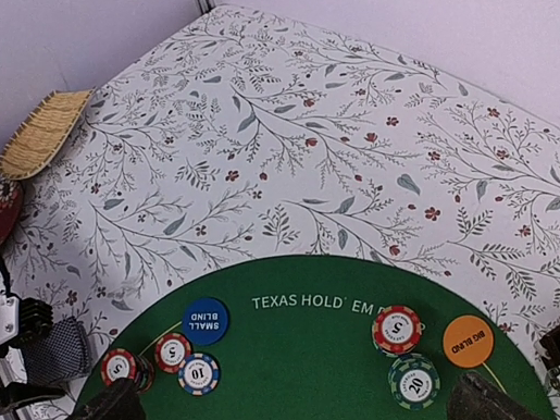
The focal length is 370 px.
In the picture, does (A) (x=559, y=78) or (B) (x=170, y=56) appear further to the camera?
(B) (x=170, y=56)

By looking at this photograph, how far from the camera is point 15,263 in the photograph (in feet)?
1.44

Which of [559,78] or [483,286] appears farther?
[559,78]

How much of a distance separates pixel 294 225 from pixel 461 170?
0.669ft

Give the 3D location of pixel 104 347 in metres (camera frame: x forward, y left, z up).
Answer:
(0.351, 0.189, -0.147)

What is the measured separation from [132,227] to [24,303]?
0.18m

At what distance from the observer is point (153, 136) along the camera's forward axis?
51.5 centimetres

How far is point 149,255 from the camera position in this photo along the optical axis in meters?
0.41

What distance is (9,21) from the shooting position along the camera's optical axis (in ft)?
1.55

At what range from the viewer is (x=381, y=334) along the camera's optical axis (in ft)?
0.93

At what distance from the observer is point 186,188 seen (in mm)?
447

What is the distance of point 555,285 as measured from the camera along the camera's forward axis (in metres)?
0.30

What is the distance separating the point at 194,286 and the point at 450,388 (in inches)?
10.52

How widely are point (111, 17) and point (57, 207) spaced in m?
0.40

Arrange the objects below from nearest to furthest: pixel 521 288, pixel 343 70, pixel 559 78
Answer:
pixel 521 288, pixel 559 78, pixel 343 70

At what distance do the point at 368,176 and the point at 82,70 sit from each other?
598 mm

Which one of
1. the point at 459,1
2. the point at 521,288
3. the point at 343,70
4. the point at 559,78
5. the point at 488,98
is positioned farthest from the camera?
the point at 343,70

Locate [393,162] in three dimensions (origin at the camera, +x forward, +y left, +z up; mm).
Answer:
(413, -130, 55)

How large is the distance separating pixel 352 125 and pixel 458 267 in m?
0.22

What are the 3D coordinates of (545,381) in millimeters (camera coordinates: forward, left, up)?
(251, -240, -156)

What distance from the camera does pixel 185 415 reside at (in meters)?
0.30

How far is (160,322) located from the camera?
0.36m
